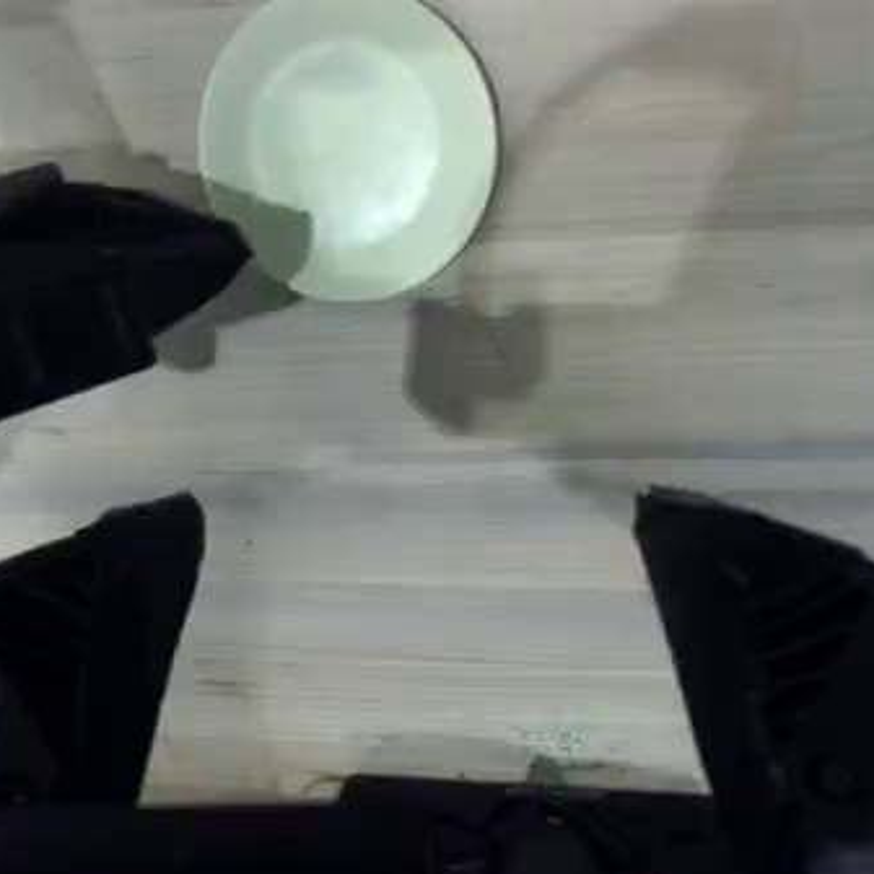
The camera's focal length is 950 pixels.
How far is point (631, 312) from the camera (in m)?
0.363
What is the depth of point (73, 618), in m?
0.151
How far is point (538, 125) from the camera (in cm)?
34.9
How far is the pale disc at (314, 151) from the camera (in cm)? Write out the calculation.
Actual size ≈ 11.7 cm
Opposite edges: (198, 151), (499, 151)
Size in pixels = 499 − 198 = 301 px
Distance from the camera = focal length × actual size ÷ size in pixels = 950 × 11.7 ÷ 301 = 36.9 cm
